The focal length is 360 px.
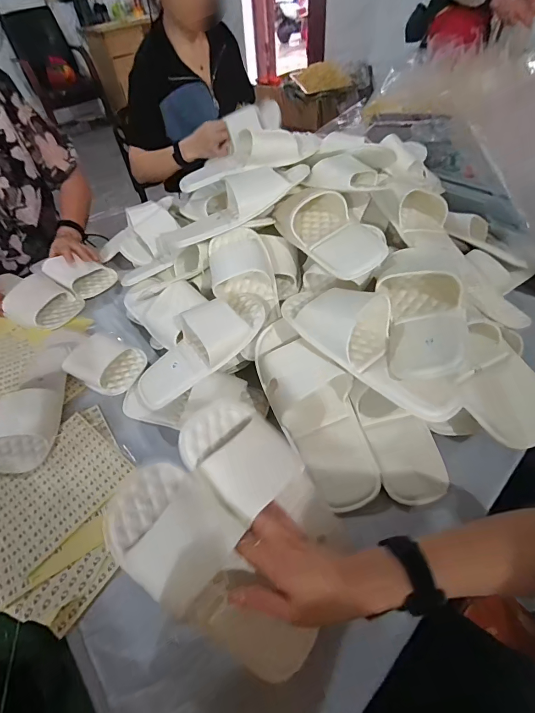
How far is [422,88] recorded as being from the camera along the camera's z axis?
1.195m

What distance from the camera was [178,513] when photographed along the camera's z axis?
341 millimetres

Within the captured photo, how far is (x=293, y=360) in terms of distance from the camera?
1.640 ft

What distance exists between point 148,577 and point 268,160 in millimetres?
660

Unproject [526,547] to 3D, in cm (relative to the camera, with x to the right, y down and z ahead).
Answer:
(21.8, 16.0, 30.9)

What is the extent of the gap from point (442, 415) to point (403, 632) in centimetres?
23.1

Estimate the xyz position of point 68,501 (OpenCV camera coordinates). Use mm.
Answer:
(-267, 194, 477)

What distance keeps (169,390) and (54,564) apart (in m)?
0.251

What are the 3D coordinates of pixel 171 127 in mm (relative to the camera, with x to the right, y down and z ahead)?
(-298, -714, 1110)

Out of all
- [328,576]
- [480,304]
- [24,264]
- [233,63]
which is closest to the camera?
[328,576]

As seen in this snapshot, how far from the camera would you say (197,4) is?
0.912m

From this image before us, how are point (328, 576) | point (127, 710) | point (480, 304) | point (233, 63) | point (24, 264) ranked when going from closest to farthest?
point (328, 576)
point (127, 710)
point (480, 304)
point (24, 264)
point (233, 63)

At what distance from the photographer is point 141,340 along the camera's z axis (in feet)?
2.236

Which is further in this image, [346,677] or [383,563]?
[346,677]

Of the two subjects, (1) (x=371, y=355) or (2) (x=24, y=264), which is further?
(2) (x=24, y=264)

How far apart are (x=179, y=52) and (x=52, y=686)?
1.417 meters

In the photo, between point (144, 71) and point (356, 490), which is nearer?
point (356, 490)

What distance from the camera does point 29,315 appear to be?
2.304 ft

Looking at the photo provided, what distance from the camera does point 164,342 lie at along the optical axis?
59.6 centimetres

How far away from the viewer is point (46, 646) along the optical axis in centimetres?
38.0

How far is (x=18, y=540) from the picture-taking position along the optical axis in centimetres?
44.3

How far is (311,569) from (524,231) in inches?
29.25

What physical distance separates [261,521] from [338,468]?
171 millimetres
